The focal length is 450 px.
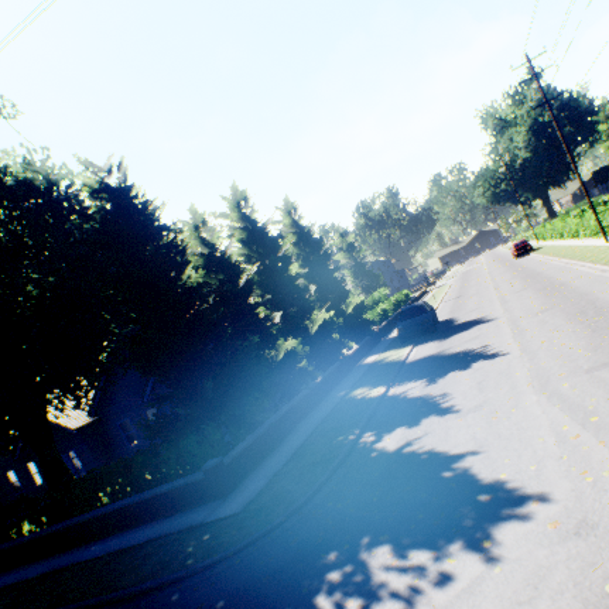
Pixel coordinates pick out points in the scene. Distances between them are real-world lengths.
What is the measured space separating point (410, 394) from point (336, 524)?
6.48 m

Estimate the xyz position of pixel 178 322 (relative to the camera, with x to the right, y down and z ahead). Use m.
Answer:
(-3.73, 0.59, 13.99)

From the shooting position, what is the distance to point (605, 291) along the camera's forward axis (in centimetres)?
1426

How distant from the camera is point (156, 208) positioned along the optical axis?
51.5 feet

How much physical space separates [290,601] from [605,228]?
29.3 metres

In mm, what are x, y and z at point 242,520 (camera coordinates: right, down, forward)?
(-1243, 4430, 9205)

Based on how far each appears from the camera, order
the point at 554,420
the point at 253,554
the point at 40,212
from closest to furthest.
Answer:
the point at 554,420, the point at 253,554, the point at 40,212

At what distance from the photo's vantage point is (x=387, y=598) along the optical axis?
4.90 metres

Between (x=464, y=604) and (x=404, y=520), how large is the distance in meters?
2.08

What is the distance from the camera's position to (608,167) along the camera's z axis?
6402cm

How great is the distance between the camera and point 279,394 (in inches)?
742

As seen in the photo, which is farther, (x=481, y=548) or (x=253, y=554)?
(x=253, y=554)

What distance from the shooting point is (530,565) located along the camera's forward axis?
4318 millimetres

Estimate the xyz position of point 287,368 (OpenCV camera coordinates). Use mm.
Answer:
(-628, 2594, 18215)

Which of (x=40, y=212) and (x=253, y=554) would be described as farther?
(x=40, y=212)

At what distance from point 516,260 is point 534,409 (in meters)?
41.1

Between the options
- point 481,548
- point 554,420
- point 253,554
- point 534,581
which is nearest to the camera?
point 534,581

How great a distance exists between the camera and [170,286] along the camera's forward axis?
14906 millimetres

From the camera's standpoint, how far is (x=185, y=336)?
1495 centimetres

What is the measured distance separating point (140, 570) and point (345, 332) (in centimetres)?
1977

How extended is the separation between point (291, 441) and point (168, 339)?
4887 mm

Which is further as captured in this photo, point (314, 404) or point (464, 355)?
point (314, 404)

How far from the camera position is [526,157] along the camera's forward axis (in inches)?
2852
